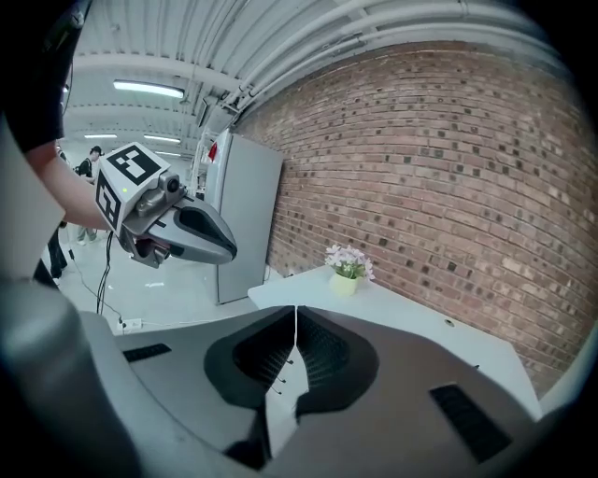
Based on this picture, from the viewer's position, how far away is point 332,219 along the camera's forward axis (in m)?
0.985

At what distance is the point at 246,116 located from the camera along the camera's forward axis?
217.1 centimetres

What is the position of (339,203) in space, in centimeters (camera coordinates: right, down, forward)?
(28.8, -22.9, 93.7)

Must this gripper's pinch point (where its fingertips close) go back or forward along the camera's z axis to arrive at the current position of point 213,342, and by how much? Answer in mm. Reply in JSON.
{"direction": "back", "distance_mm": 58}

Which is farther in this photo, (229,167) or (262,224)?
(262,224)

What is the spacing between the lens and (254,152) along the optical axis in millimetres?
1052

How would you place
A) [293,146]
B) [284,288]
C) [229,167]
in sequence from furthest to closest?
[293,146], [229,167], [284,288]

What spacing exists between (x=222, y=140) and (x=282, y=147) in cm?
66.9

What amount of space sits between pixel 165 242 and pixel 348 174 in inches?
39.16

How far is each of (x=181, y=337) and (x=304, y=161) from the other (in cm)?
133.1

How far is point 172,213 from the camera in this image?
143 millimetres

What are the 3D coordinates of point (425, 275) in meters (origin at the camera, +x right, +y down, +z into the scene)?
(0.662, 0.200, 0.573)

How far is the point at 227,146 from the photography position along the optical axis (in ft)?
2.915

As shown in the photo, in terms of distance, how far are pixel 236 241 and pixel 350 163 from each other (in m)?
1.094

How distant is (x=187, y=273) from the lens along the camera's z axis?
1.593 meters

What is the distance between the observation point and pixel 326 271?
31.44 inches

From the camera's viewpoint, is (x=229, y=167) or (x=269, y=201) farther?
(x=269, y=201)

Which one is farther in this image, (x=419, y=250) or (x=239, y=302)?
(x=239, y=302)

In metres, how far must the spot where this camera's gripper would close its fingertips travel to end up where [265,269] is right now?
1.528

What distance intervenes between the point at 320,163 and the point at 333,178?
0.186m

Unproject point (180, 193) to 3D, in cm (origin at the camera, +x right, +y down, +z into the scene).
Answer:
(-16.4, -6.1, 16.1)

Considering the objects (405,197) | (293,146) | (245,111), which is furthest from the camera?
(245,111)

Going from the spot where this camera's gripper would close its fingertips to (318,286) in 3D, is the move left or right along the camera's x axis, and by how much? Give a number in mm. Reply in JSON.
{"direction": "right", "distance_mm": 101}

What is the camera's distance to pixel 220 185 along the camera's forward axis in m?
0.959

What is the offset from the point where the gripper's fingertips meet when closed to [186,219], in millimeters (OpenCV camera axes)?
(-151, -78, 64)

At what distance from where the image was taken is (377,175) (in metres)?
0.739

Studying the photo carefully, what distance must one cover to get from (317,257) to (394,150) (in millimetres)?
890
